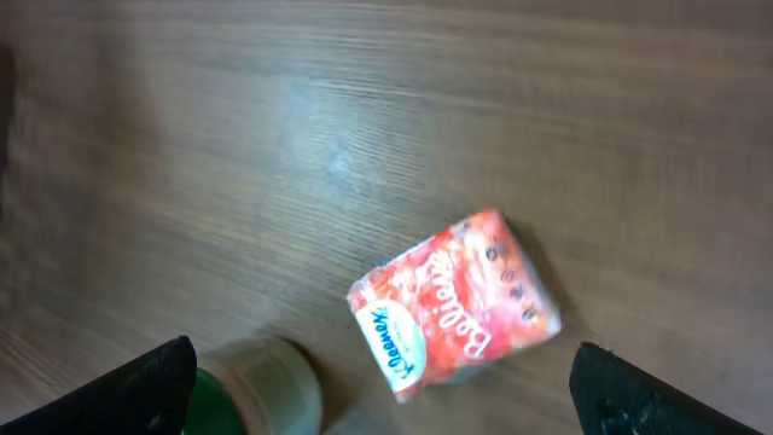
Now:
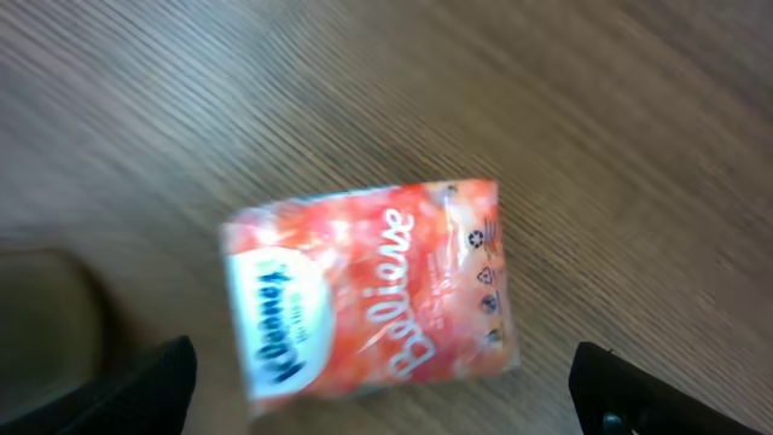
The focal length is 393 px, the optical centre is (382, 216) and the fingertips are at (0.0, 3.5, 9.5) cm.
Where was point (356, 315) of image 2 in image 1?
[433, 326]
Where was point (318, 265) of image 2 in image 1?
[401, 303]
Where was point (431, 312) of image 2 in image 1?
[480, 310]
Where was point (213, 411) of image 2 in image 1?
[384, 408]
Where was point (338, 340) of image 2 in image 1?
[428, 344]
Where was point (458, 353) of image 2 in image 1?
[508, 332]
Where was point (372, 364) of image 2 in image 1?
[455, 354]
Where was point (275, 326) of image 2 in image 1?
[392, 346]
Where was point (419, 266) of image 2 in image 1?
[461, 284]
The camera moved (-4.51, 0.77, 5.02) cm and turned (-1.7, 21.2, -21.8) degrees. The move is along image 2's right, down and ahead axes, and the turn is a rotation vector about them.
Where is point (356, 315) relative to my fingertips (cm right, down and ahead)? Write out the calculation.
In image 1: (433, 326)
Lens distortion: small
Without the rotation = (433, 326) rotated by (1.7, -21.2, 21.8) degrees = (245, 301)
Disparity in x = 245 - 356 = -111 px
Pixels from centre = 245 - 382 = -137 px
Depth = (focal length * move right - pixels from centre * move ahead) / disparity = (393 * (-4.51) - (-137) * 5.02) / (-111) = (-1772.43 - (-687.74)) / (-111) = -1084.69 / (-111) = 9.8 cm
Right of the camera = (x - centre x) * depth / focal length = (356 - 382) * 9.8 / 393 = -0.6 cm
Down from the camera = (y - centre y) * depth / focal length = (315 - 216) * 9.8 / 393 = 2.5 cm
From the fingertips = (right, down, depth) - fingertips = (-0.6, 2.5, 9.8) - (0.0, 3.5, 9.5) = (-0.6, -1.0, 0.3) cm
Would closing now pinch that exact spot? maybe
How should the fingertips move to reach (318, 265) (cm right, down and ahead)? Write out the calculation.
In image 1: (401, 303)
Lens distortion: small
Without the rotation = (401, 303) rotated by (1.7, -21.2, 21.8) degrees = (220, 269)
Disparity in x = 220 - 318 = -98 px
Pixels from centre = 220 - 382 = -162 px
Depth = (focal length * move right - pixels from centre * move ahead) / disparity = (393 * (-4.51) - (-162) * 5.02) / (-98) = (-1772.43 - (-813.24)) / (-98) = -959.19 / (-98) = 9.8 cm
Right of the camera = (x - centre x) * depth / focal length = (318 - 382) * 9.8 / 393 = -1.6 cm
Down from the camera = (y - centre y) * depth / focal length = (265 - 216) * 9.8 / 393 = 1.2 cm
From the fingertips = (right, down, depth) - fingertips = (-1.6, 1.2, 9.8) - (0.0, 3.5, 9.5) = (-1.6, -2.3, 0.3) cm
Would closing now pinch that exact spot? no
